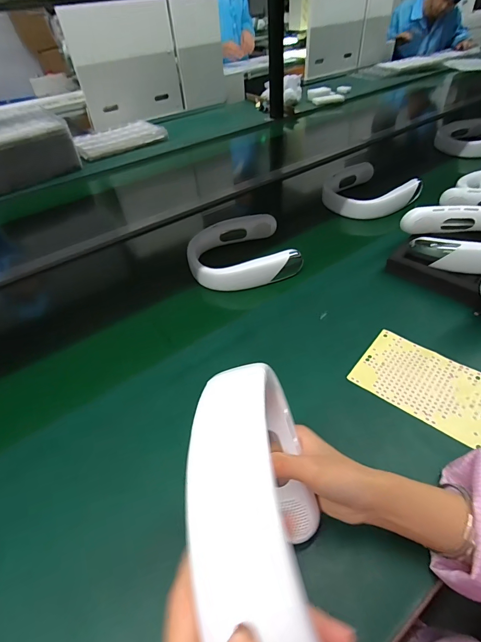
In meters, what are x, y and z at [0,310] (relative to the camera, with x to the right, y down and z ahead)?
(-1.188, -0.050, 1.676)

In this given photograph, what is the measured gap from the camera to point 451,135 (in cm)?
106.1

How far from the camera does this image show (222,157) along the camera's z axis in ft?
5.630

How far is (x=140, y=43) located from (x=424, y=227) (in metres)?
1.362

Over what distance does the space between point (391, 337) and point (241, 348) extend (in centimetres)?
22.5

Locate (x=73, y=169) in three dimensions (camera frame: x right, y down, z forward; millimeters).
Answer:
(-574, -520, 1167)

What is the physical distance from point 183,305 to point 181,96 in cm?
133.0

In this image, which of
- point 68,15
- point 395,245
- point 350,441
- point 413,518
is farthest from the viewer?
point 68,15

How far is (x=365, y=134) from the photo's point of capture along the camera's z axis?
220.0cm

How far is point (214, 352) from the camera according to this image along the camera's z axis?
52.7cm

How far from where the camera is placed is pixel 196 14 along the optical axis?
136.5cm

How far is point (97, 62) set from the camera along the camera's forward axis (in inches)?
49.97

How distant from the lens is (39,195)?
3.804ft

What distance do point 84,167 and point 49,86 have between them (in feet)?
4.686

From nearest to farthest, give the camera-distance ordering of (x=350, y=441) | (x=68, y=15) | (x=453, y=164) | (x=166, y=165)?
1. (x=350, y=441)
2. (x=453, y=164)
3. (x=68, y=15)
4. (x=166, y=165)

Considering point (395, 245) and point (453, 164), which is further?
point (453, 164)

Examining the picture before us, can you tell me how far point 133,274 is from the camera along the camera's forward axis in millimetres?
2062

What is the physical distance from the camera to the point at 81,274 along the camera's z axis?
6.259 ft

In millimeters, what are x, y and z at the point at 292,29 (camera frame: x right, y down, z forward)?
(314, -1745, 2029)

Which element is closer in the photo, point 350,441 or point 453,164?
point 350,441

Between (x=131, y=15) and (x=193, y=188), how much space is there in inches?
27.04

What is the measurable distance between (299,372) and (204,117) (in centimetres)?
149.9

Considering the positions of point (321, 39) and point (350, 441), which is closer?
point (350, 441)
